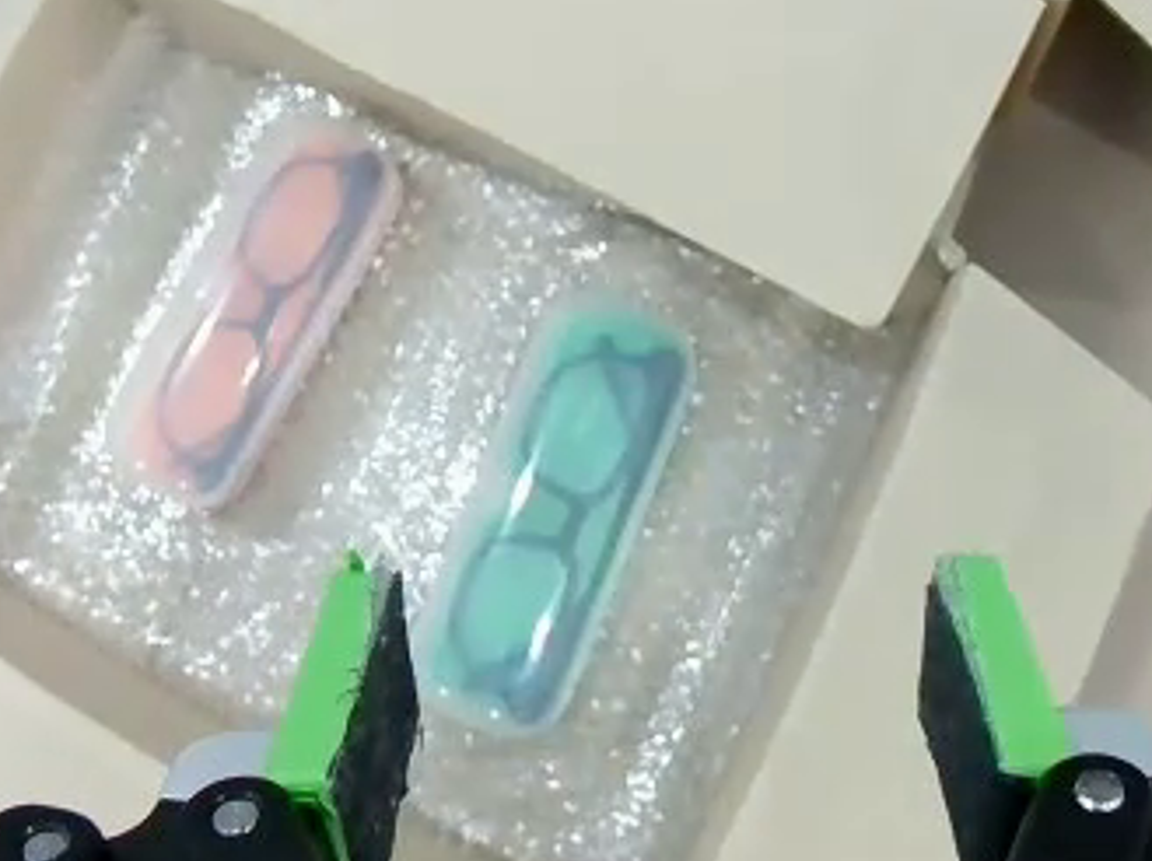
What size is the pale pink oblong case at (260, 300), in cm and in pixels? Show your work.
Physical span ~ 16.8 cm
Edge pixels: (159, 480), (357, 130)
Apparent span = sqrt((357 - 159)**2 + (480 - 130)**2) = 402 px
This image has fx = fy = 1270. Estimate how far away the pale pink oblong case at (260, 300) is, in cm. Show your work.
Distance from the camera = focal length * physical span / apparent span = 1270 * 16.8 / 402 = 53.1 cm
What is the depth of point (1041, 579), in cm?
38.5
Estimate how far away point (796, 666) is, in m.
0.366
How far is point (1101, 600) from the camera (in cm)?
39.8
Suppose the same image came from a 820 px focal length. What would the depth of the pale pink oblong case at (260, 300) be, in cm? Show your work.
Distance from the camera = focal length * physical span / apparent span = 820 * 16.8 / 402 = 34.3 cm
